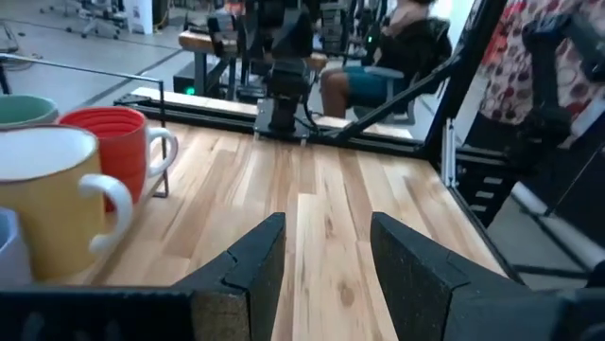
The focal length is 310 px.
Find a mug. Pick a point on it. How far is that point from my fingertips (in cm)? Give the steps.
Where the fingertips would meet: pixel (332, 227), depth ≈ 11.0 cm
Mug: pixel (55, 185), depth ≈ 23.4 cm
Forward = object depth − fingertip depth = 23.4 − 11.0 = 12.4 cm
Right of the fingertips ≈ -20.3 cm
Down from the fingertips ≈ -1.0 cm
Straight-line distance = √(forward² + right² + down²) = √(12.4² + (-20.3)² + (-1.0)²) = 23.8 cm
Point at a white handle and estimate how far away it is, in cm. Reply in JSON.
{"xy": [95, 183], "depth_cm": 24.9}
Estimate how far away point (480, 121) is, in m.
3.079
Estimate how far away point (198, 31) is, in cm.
170.5
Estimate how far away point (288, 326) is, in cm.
33.1
